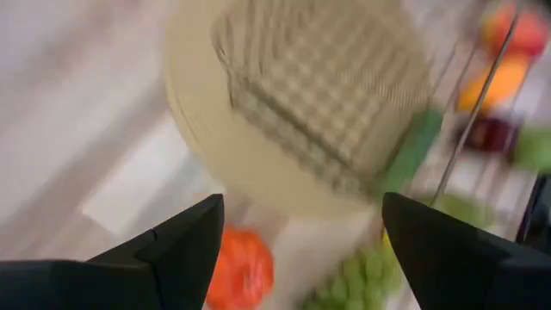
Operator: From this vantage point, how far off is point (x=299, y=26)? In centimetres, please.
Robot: around 35.7 cm
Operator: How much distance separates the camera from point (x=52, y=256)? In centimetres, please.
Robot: around 24.4 cm
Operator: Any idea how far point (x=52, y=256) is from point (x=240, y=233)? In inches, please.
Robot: around 6.6 in
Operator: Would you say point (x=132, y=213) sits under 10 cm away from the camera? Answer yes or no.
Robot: no
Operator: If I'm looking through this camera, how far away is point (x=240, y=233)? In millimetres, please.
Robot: around 276 mm
